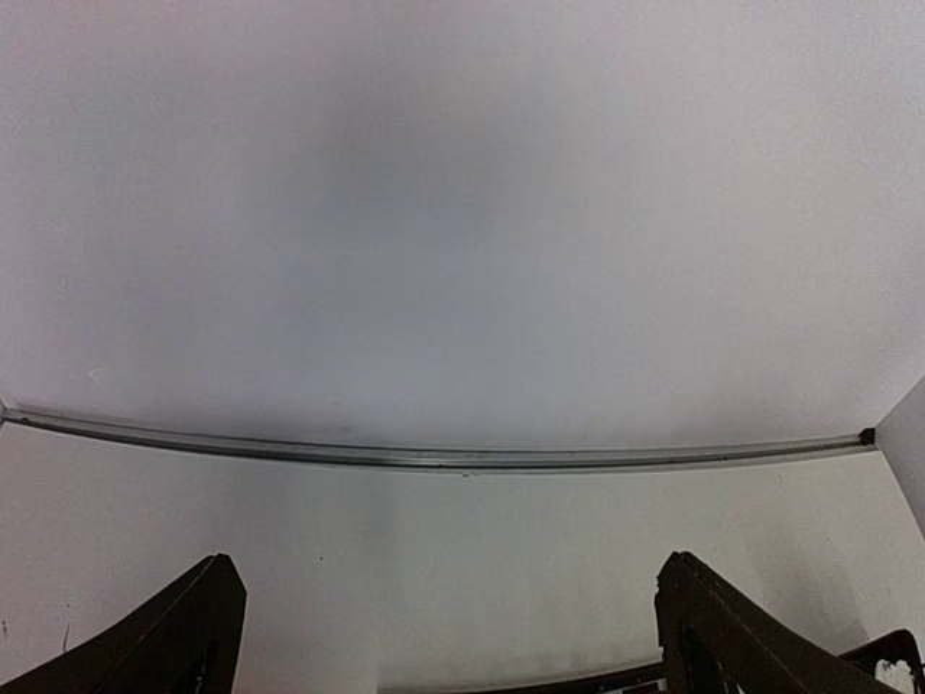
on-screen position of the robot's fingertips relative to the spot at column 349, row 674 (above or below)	Above
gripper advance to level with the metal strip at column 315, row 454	11 in
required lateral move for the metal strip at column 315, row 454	Left
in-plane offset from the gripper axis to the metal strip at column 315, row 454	Left 5 in, down 7 in
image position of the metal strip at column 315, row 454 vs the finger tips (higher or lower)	Higher
